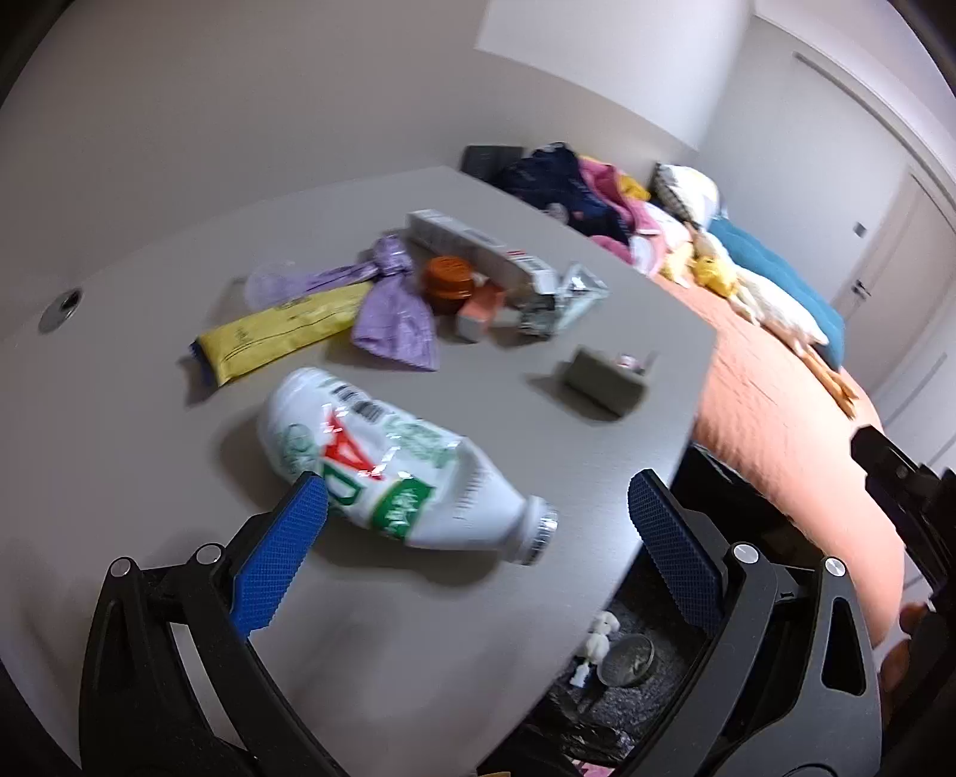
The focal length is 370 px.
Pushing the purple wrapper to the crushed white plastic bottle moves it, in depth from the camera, closer
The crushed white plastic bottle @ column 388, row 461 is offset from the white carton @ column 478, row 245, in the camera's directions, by 36 millimeters to the left, 141 millimeters down and 133 millimeters back.
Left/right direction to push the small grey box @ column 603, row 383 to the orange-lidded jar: left.
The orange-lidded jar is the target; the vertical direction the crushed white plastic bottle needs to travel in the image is up.
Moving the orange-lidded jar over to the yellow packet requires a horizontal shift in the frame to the left.
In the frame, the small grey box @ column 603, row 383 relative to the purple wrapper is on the right.
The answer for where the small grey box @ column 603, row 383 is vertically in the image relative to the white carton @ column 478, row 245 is down.
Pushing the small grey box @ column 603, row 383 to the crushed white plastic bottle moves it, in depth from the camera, closer
